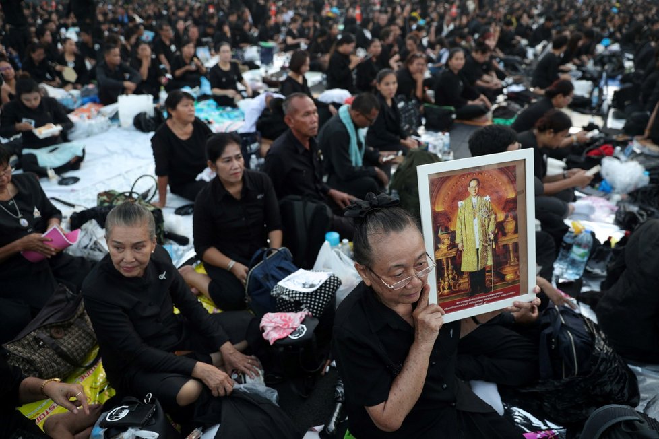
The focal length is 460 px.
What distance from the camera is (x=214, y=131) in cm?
668

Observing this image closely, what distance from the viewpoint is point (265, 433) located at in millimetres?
2369

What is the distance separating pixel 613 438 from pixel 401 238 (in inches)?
37.6

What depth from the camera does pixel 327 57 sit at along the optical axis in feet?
37.4

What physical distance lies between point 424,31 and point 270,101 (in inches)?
406

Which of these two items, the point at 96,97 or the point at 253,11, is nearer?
the point at 96,97

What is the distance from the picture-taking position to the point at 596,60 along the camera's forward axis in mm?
10977

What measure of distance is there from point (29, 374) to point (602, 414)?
300 centimetres

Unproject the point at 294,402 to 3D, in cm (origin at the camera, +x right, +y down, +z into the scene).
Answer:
(-22, 118, 296)

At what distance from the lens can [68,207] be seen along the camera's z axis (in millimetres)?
5113

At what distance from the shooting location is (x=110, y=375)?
2674 millimetres

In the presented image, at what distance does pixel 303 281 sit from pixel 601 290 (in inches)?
92.2

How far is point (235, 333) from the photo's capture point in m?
3.20

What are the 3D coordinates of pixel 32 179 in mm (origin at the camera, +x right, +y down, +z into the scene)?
(-2336, -316, 3625)

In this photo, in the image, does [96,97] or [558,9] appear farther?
[558,9]

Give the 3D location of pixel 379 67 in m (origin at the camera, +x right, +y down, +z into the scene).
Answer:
(1.10, -3.34, 10.12)

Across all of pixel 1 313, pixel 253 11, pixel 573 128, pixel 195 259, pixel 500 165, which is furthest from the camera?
pixel 253 11

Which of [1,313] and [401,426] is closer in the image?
[401,426]

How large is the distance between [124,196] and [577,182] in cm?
433

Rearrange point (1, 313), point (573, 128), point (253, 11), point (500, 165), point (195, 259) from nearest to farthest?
point (500, 165) < point (1, 313) < point (195, 259) < point (573, 128) < point (253, 11)

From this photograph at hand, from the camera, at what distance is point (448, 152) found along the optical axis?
6.41 m

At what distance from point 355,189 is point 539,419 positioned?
9.36ft

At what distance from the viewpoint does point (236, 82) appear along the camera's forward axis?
884cm
